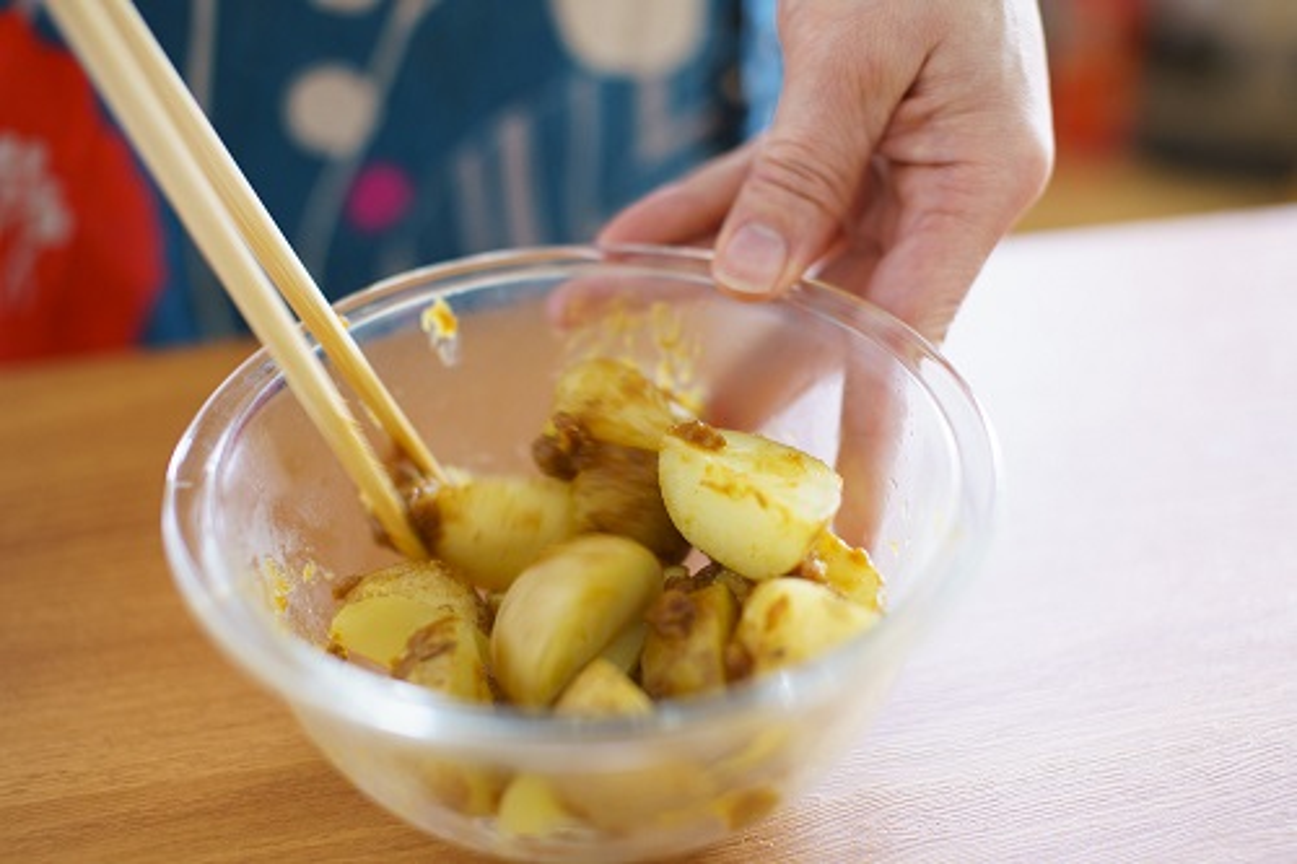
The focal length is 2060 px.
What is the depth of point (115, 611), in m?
0.602
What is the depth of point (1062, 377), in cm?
70.1
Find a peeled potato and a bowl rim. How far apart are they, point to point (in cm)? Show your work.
Peeled potato: pixel (745, 496), depth ≈ 50.9 cm
Bowl rim: pixel (512, 727), depth ≈ 43.2 cm
Gap across the image ≈ 7.0 cm
Depth gap = 50.9 - 43.2 = 7.7 cm
Distance = sqrt(gap across the image^2 + depth gap^2) = sqrt(7.0^2 + 7.7^2) = 10.4 cm
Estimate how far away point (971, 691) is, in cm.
56.0
